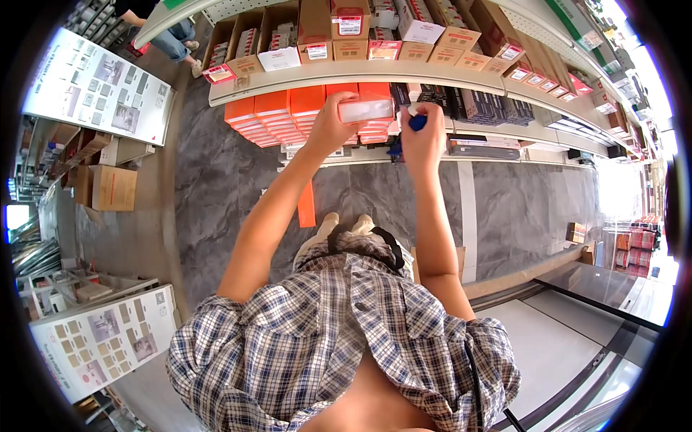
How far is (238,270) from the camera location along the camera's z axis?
28.9cm

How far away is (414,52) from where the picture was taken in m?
0.446

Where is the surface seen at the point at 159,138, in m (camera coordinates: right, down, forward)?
(-1.779, -0.662, 1.469)

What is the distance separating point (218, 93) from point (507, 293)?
2.218m

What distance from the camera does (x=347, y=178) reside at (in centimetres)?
146.0

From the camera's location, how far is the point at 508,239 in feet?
4.997

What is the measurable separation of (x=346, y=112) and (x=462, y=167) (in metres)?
1.429

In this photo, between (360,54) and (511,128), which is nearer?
(360,54)

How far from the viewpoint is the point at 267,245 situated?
1.174 feet

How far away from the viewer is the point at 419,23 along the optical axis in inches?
13.12

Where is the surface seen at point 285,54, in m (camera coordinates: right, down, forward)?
(-0.143, -0.370, 0.421)

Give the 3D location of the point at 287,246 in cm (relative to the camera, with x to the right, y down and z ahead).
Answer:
(-39.2, 25.5, 143.7)

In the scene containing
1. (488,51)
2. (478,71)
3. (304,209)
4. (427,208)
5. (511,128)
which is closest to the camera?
(427,208)

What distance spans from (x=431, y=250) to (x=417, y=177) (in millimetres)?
134

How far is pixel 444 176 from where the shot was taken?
61.53 inches

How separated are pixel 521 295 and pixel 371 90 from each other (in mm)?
1993

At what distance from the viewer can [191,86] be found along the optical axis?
63.28 inches

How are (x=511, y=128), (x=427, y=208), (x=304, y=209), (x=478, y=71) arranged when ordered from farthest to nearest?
(x=304, y=209), (x=511, y=128), (x=478, y=71), (x=427, y=208)

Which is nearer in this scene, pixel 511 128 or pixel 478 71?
pixel 478 71

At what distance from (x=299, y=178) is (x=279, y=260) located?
1187mm

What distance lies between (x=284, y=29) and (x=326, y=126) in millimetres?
383

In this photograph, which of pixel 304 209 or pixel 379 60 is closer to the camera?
pixel 379 60

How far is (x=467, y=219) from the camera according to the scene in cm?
151.0
